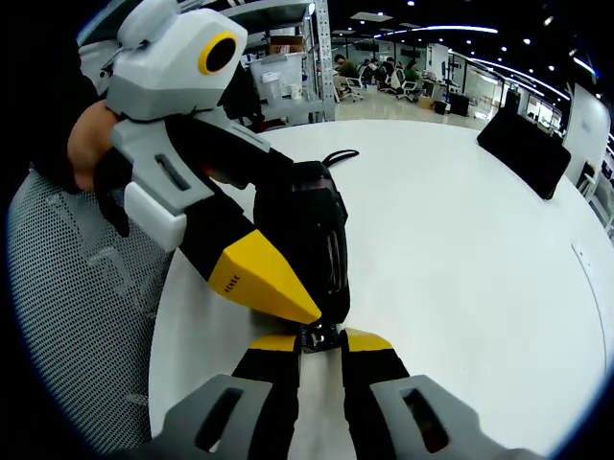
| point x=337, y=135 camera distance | 0.349 m |
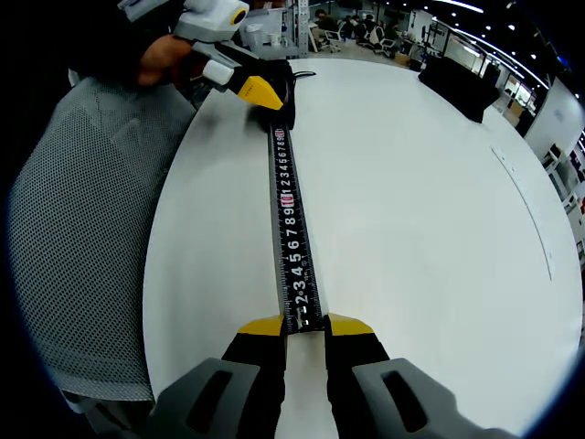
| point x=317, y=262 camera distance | 0.144 m |
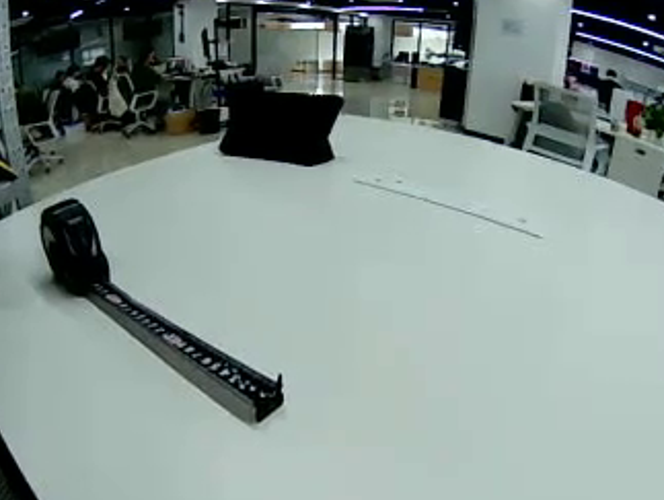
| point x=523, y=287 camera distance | 0.422 m |
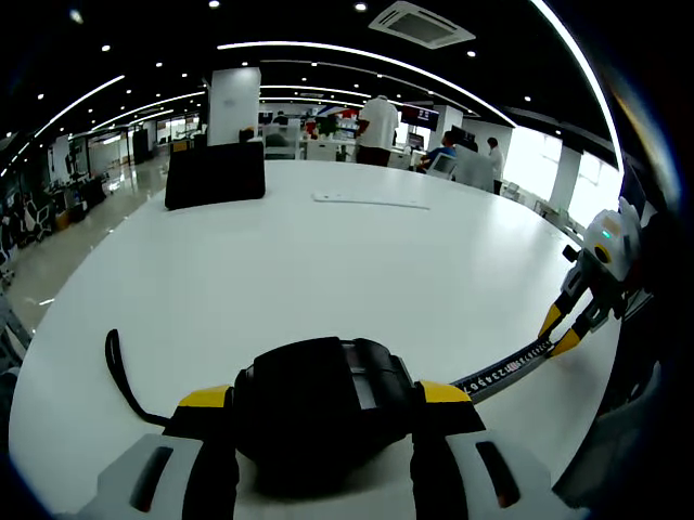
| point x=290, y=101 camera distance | 5.253 m |
